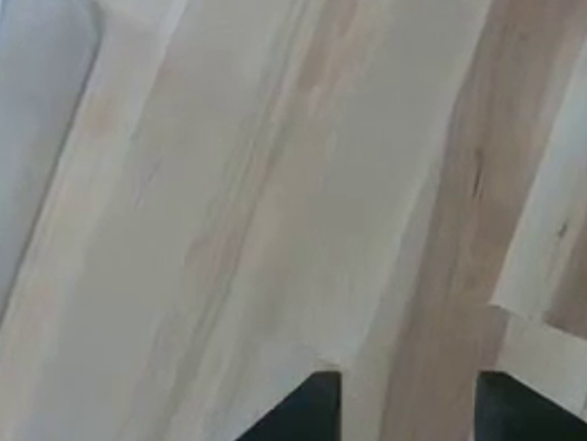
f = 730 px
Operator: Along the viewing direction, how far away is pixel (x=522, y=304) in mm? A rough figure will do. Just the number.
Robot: 301
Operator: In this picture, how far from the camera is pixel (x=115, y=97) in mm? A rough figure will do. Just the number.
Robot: 354
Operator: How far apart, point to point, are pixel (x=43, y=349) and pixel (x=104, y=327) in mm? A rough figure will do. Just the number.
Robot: 30
